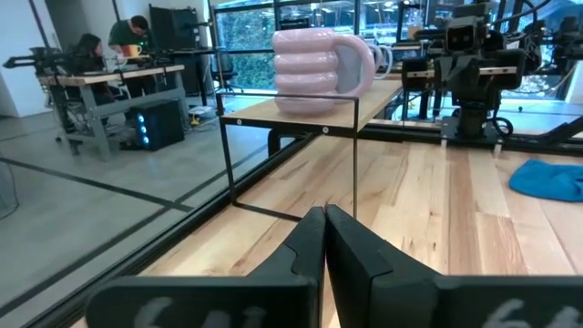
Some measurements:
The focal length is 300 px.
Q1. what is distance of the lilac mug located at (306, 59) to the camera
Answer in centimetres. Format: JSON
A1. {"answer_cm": 37.2}

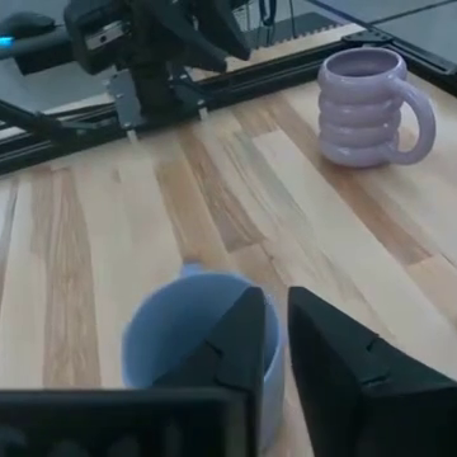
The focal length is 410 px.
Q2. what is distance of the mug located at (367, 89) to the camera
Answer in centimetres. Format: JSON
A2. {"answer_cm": 38.8}

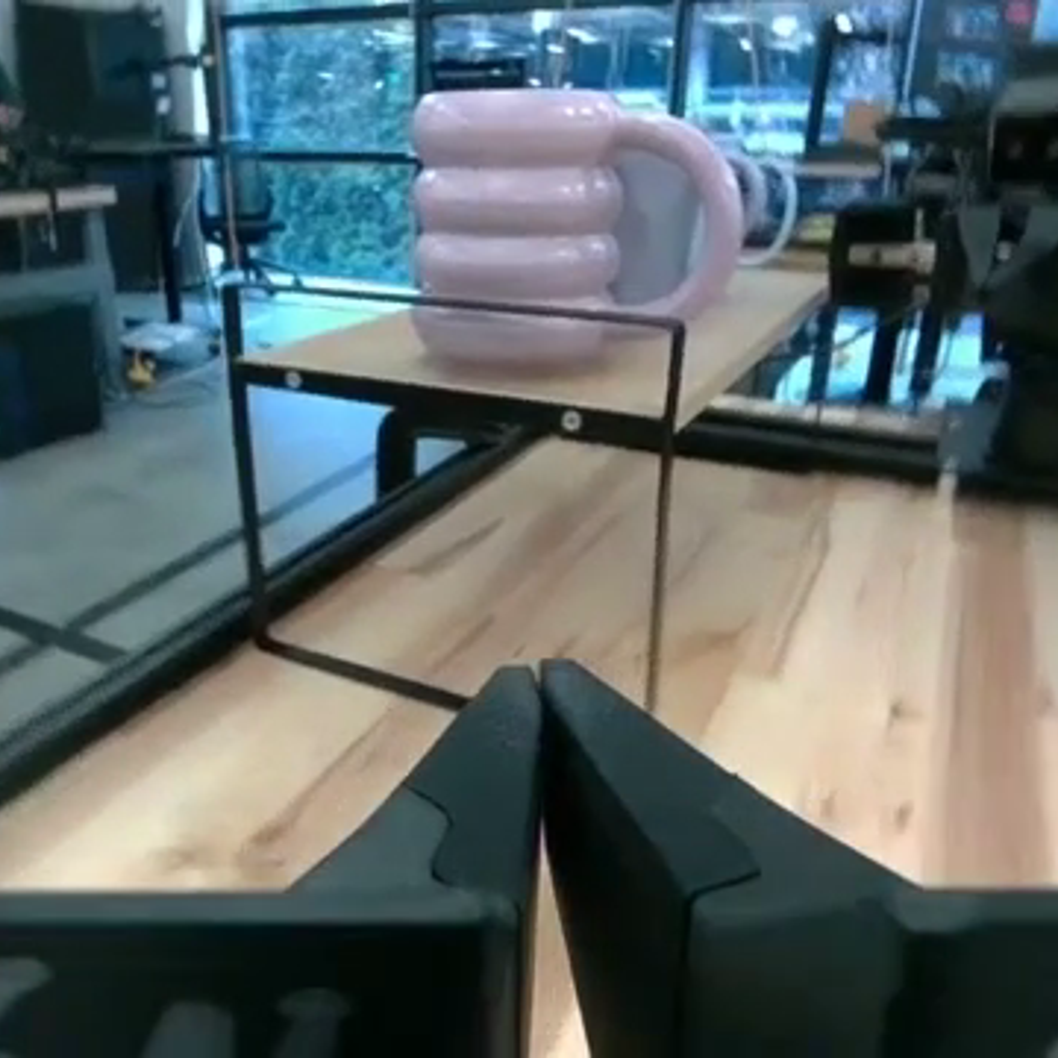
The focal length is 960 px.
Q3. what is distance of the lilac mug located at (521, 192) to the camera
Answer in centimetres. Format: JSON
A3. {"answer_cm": 37.1}

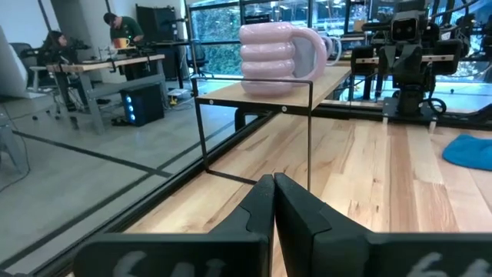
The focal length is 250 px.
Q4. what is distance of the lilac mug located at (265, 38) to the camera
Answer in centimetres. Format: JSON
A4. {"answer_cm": 37.0}

